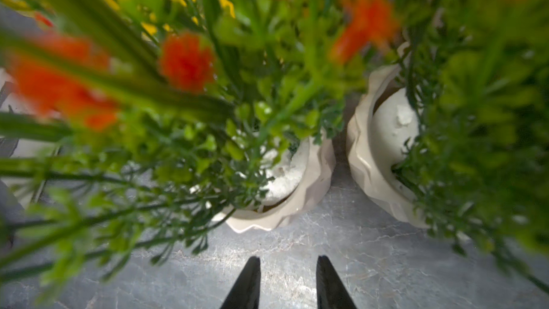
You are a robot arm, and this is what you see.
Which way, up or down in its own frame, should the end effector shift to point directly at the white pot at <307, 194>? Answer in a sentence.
To aim directly at the white pot at <307, 194>, the end effector must shift, in its own frame, up.

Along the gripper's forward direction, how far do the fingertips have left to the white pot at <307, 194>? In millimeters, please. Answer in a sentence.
The axial distance from the jaws to the white pot at <307, 194> is 21 mm.

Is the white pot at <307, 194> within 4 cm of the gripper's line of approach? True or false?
True.

